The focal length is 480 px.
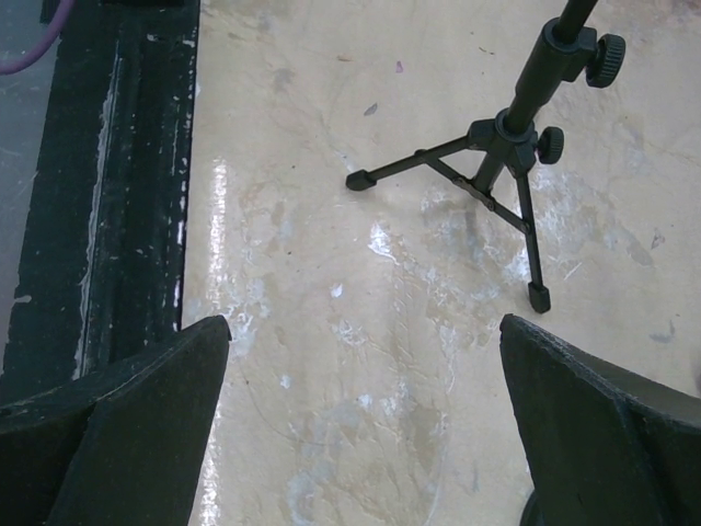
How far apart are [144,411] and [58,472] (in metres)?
0.025

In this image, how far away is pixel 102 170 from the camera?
0.359 meters

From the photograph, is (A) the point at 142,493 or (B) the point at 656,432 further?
(A) the point at 142,493

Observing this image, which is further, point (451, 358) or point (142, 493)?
point (451, 358)

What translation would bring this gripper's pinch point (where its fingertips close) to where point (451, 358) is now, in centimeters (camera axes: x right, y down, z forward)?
(6.5, 3.7, 17.1)

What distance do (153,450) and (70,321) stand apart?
27.0cm

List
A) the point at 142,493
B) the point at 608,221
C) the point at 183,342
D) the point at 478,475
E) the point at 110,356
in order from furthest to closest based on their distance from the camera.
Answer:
the point at 608,221 → the point at 110,356 → the point at 478,475 → the point at 183,342 → the point at 142,493

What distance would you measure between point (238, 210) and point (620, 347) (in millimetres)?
288

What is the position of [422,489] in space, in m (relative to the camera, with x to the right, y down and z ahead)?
(0.045, 0.142, 0.295)

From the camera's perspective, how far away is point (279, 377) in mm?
318

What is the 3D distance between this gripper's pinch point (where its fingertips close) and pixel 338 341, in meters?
0.179

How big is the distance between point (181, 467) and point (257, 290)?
0.227 metres

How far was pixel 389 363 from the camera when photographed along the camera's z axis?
0.319 meters

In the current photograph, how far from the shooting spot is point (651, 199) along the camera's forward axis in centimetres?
35.2

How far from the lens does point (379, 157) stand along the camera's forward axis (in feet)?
1.202

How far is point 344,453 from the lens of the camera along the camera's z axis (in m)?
0.302

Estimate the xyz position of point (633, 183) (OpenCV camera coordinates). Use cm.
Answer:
(21.8, -6.1, 35.6)

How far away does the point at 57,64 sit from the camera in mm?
388

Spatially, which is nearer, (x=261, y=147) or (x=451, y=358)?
(x=451, y=358)

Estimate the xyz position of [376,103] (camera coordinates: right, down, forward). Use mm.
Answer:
(21, -127, 381)

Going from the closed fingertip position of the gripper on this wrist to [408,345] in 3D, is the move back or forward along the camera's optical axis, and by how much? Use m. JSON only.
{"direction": "forward", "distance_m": 0.175}

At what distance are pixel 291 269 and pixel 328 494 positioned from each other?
0.150 m

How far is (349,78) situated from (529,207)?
189 mm

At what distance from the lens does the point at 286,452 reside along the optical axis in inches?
11.94

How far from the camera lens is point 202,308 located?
33.3cm

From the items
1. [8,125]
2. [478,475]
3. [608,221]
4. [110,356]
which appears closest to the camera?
[478,475]

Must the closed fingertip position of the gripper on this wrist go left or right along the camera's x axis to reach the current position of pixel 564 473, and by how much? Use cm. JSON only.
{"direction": "right", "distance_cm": 4.3}
